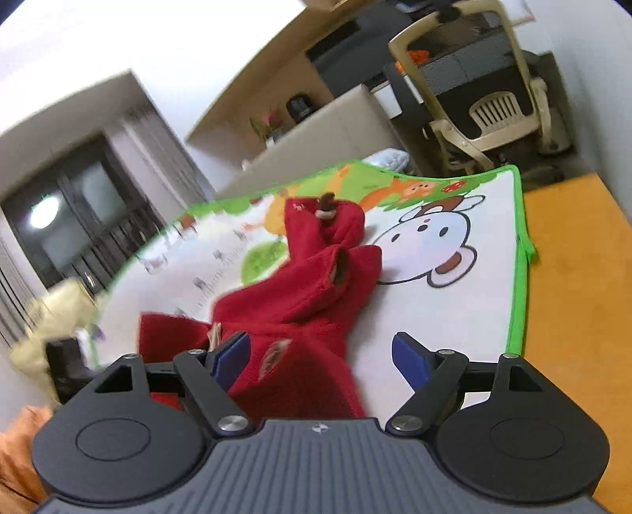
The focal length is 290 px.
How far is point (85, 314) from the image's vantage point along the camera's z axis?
36.43 inches

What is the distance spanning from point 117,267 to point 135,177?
3.002 feet

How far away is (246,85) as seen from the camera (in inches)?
68.40

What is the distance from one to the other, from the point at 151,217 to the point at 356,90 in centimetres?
233.1

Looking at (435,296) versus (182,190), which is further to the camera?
(182,190)

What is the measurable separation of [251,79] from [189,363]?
2117mm

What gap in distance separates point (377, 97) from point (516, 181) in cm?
116.1

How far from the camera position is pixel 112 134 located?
2243mm

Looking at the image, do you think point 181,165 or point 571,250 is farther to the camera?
point 181,165

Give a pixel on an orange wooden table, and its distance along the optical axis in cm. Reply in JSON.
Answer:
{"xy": [573, 277], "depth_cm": 17.7}

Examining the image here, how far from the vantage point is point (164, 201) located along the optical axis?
8.638 feet

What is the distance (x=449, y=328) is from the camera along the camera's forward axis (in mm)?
228

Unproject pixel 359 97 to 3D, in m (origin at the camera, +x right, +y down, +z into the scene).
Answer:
(0.180, -0.814, 1.245)

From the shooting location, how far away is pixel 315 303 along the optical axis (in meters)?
0.298

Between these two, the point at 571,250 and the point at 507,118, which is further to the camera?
the point at 507,118

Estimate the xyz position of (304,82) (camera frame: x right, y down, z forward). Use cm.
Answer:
(-12.7, -130.1, 178.5)

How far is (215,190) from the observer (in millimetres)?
2220

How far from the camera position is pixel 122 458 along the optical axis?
0.037 meters
